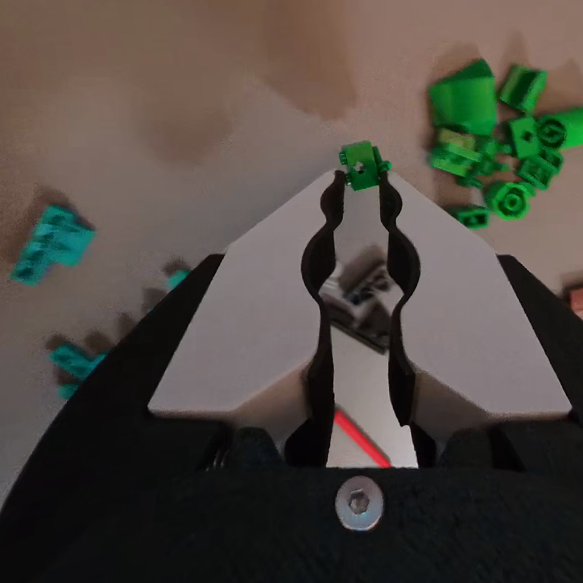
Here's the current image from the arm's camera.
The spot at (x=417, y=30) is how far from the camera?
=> The camera is 14.1 centimeters from the spot at (x=417, y=30).
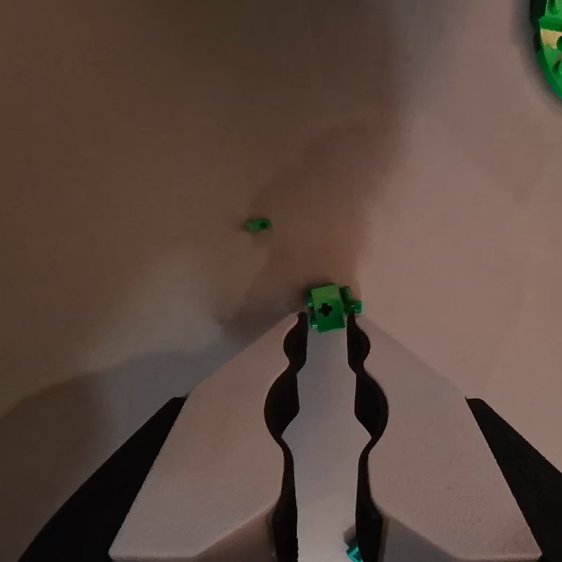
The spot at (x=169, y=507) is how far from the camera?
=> The camera is 6.9 centimeters from the spot at (x=169, y=507).
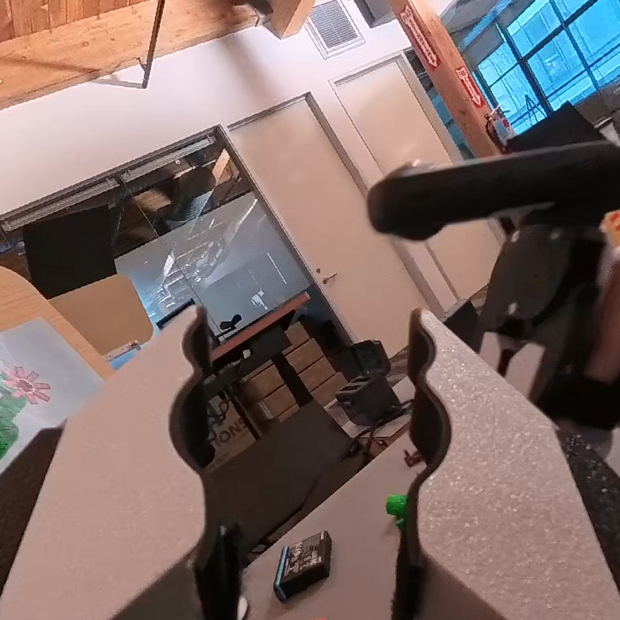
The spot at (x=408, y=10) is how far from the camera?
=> The camera is 388.3 centimeters from the spot at (x=408, y=10).
